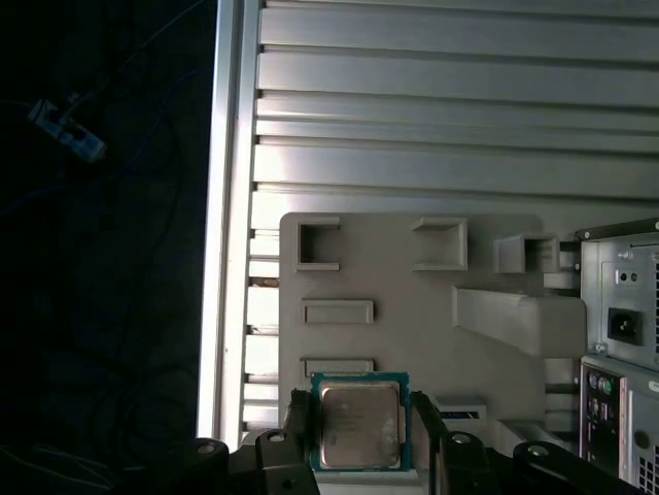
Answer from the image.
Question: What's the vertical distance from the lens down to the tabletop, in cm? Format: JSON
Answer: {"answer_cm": 33.7}

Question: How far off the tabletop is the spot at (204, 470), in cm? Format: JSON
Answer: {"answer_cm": 23.4}

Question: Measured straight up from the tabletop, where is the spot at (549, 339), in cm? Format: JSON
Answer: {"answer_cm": 14.2}

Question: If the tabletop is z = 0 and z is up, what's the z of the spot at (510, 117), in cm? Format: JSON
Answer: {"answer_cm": 0.0}

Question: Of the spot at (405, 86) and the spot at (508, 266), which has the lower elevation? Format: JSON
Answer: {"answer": "spot at (405, 86)"}

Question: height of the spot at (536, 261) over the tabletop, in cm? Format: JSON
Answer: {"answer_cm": 2.1}

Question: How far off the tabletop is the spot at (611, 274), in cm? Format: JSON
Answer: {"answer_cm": 2.1}

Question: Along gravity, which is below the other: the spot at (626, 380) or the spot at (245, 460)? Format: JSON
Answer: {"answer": "spot at (626, 380)"}

